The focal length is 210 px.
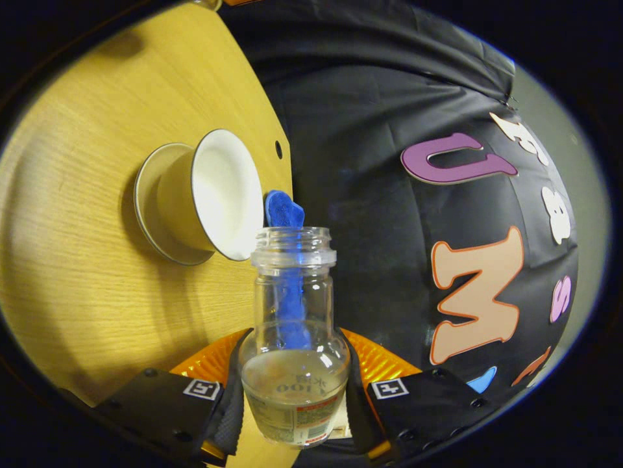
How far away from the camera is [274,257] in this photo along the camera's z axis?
0.300 ft

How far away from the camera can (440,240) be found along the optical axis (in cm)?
49.0

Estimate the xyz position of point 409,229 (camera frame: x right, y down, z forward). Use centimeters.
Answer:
(26.7, -1.4, 51.9)

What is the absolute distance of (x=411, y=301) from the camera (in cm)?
47.6

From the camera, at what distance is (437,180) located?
1.553 ft

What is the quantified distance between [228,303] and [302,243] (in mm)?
175

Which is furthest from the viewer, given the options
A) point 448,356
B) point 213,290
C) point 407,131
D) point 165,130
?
point 407,131

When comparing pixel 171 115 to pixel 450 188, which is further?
pixel 450 188

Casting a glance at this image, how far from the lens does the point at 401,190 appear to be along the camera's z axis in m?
0.512

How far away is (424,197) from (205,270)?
1.788ft

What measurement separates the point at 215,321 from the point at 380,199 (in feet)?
1.638

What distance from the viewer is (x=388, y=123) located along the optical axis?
0.550 meters

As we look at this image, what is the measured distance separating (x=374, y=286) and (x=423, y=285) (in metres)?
0.136

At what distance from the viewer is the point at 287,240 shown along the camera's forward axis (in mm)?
94

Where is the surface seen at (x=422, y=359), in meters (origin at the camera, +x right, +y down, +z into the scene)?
(0.321, 0.390, 0.417)

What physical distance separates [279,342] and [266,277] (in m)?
0.039

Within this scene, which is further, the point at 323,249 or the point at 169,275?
the point at 169,275

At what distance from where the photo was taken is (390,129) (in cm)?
54.6

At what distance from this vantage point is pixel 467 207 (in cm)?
46.9

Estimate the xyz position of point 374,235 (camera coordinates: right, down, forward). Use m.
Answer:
(0.172, 0.004, 0.542)

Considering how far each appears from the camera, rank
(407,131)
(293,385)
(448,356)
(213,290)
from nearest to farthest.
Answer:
(293,385) → (213,290) → (448,356) → (407,131)

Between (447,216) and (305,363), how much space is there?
0.575 meters

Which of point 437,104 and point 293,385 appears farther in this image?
point 437,104
